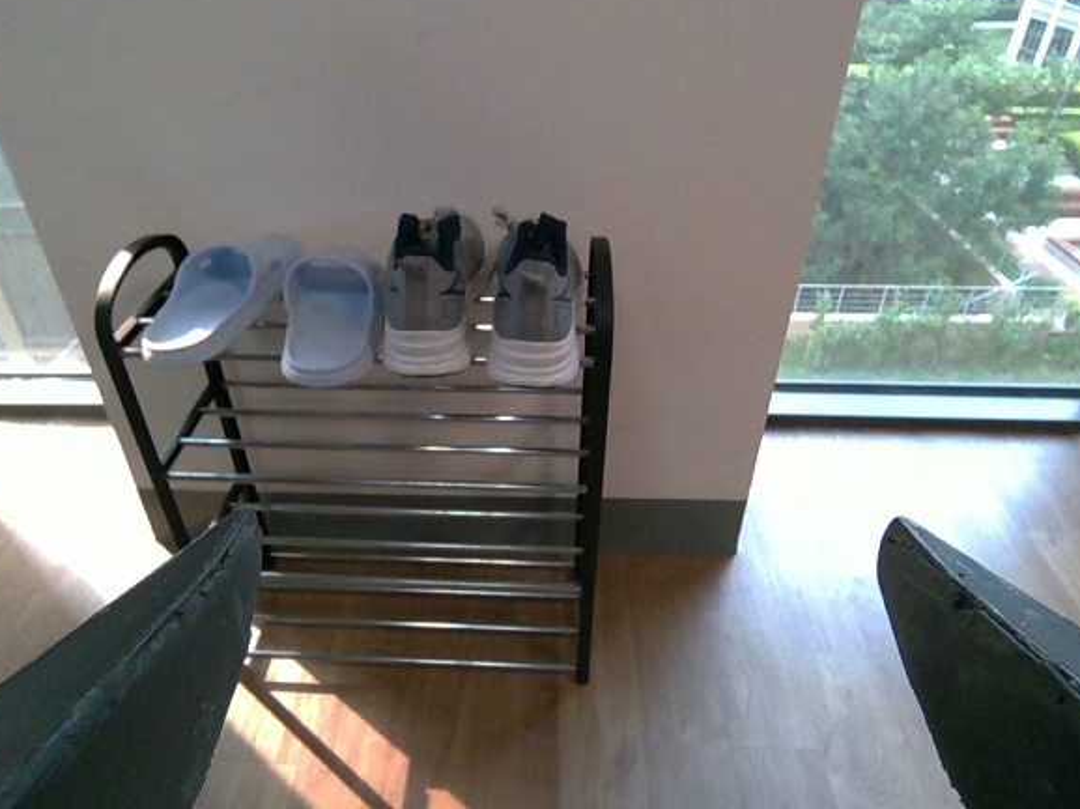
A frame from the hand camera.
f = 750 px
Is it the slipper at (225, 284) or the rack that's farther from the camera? The rack
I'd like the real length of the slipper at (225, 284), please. Approx. 0.172 m
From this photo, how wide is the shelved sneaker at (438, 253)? Approx. 0.073 m
